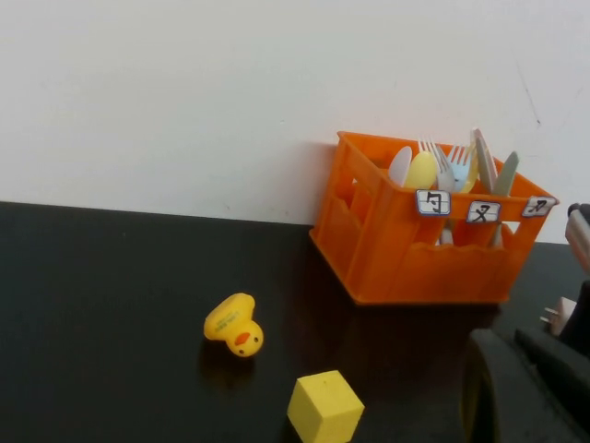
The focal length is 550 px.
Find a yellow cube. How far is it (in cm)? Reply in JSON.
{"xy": [324, 411], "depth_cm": 38.2}
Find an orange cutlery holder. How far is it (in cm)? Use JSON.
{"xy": [373, 234], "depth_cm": 53.3}
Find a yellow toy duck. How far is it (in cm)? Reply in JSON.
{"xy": [230, 323], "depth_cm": 44.7}
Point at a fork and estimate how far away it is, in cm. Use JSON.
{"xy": [462, 152], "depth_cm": 66.7}
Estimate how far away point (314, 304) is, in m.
0.556
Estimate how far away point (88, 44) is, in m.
0.521
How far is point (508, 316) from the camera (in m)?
0.634
